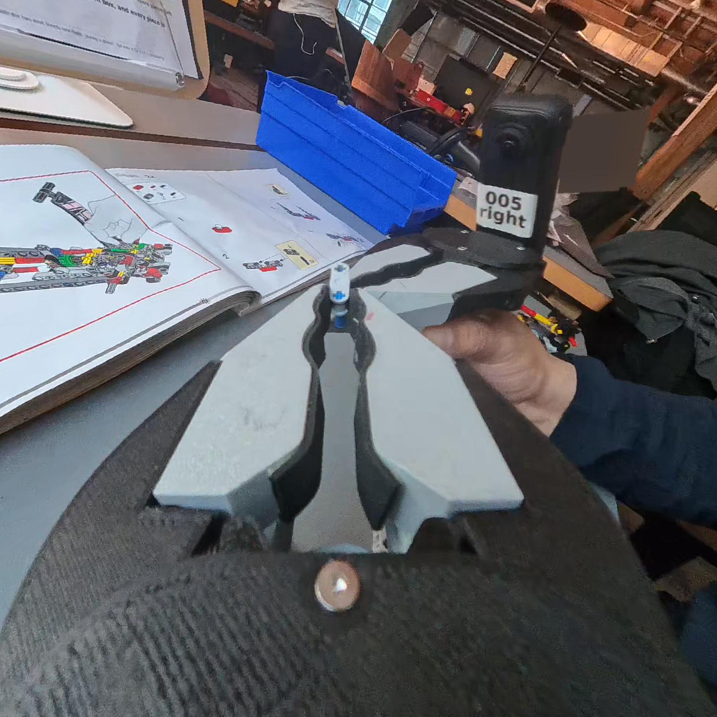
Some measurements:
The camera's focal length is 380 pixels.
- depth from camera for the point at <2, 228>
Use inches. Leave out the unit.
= 7.9
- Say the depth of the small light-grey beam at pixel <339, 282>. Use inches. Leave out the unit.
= 5.4
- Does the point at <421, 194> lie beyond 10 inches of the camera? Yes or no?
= Yes.
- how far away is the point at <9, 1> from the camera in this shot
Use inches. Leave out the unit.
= 9.1
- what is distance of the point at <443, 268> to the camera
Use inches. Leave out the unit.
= 7.8
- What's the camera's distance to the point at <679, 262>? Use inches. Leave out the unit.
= 41.0
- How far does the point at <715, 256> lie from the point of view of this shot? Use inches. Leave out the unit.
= 40.7
